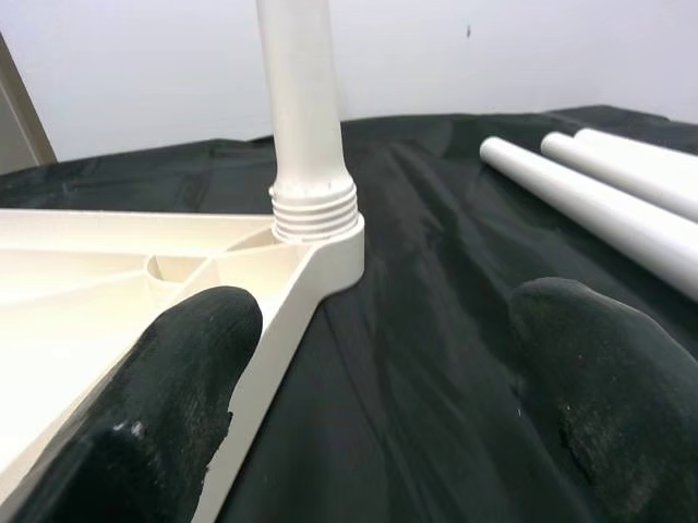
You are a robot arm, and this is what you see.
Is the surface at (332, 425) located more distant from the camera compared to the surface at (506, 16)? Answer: no
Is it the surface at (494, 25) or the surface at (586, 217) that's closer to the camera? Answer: surface at (586, 217)
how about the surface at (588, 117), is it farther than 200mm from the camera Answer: yes
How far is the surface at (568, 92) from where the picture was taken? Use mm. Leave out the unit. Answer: 543
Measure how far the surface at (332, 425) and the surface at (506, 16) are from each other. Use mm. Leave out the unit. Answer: 510
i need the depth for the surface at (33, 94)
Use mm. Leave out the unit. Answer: 478
